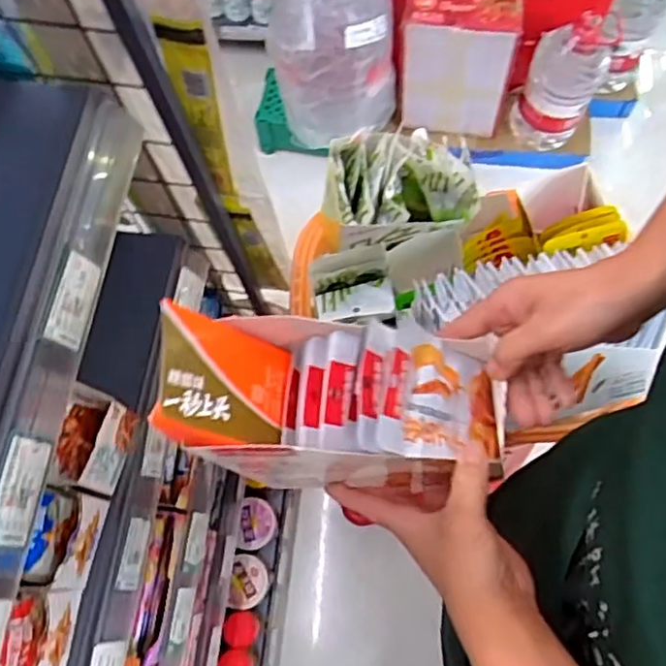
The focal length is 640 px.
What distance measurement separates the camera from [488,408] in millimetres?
456

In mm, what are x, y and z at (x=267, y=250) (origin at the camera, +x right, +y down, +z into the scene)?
(-76, -95, 740)

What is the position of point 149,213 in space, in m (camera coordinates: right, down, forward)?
(-0.188, -0.123, 0.664)

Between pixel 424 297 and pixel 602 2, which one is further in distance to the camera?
pixel 602 2

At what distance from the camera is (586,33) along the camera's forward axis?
1.259 metres

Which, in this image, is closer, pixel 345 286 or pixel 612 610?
pixel 612 610

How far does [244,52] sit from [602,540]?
1.643 metres

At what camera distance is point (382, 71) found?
4.379ft

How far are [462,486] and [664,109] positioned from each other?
1.725 meters

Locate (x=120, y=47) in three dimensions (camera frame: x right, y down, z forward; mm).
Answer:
(-144, -194, 436)

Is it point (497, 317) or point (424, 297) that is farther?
point (424, 297)

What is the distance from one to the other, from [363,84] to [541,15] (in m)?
0.417

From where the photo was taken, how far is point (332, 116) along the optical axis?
54.81 inches

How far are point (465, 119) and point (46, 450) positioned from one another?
52.48 inches

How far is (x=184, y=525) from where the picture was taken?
2.558ft

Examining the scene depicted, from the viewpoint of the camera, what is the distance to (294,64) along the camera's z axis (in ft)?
4.134

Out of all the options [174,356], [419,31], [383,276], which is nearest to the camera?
[174,356]

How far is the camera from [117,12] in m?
0.409

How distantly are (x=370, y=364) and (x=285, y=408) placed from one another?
76mm

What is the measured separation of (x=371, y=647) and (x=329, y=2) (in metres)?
1.273

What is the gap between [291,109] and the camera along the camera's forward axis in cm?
140.6

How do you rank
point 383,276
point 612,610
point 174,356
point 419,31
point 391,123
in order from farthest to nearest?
point 391,123, point 419,31, point 383,276, point 174,356, point 612,610

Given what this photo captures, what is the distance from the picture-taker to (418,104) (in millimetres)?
1446
